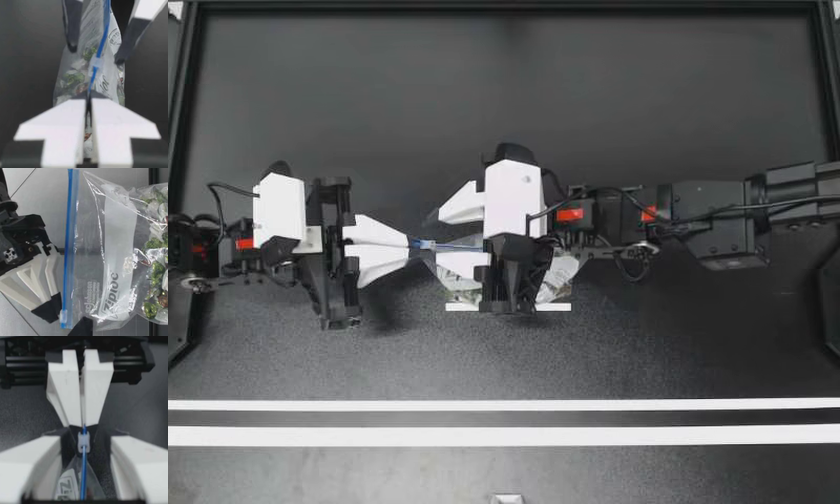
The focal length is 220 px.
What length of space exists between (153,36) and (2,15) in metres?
0.243

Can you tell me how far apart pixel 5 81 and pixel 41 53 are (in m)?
0.065

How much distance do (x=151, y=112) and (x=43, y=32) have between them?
0.196 m

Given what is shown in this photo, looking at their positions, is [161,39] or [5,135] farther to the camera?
[161,39]

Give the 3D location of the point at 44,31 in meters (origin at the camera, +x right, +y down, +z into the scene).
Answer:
(-0.060, -0.081, 0.344)

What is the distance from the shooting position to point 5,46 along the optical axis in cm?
32.2

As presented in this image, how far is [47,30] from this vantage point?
13.61 inches

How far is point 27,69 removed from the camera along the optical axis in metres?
0.302

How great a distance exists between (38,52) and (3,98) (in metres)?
0.084

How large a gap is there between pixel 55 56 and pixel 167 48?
0.561ft

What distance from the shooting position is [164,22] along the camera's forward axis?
37.3cm

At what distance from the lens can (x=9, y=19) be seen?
1.156 ft

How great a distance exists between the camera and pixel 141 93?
29.7 cm

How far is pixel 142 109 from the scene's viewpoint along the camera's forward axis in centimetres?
28.2

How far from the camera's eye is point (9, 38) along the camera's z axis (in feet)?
1.087

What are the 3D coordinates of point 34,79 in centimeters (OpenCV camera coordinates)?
(-6.5, -0.6, 29.4)

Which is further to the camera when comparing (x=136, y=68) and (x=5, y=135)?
(x=136, y=68)

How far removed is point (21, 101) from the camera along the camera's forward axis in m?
0.275

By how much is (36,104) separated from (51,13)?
169mm

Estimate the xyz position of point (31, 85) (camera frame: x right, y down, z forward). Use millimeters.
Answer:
(-68, 2, 289)
